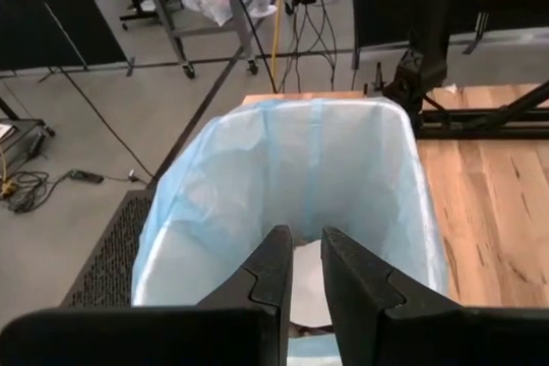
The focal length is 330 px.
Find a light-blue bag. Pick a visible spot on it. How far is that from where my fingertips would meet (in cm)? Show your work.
Where the fingertips would meet: at (311, 244), depth ≈ 11.0 cm
Light-blue bag: at (306, 164), depth ≈ 32.4 cm
Forward = object depth - fingertip depth = 32.4 - 11.0 = 21.4 cm
Right of the fingertips ≈ 1.5 cm
Down from the fingertips ≈ -4.1 cm
Total distance = sqrt(forward^2 + right^2 + down^2) = sqrt(21.4^2 + 1.5^2 + (-4.1)^2) = 21.8 cm
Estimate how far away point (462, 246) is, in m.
0.49
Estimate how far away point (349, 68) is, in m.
2.42
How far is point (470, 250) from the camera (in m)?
0.48
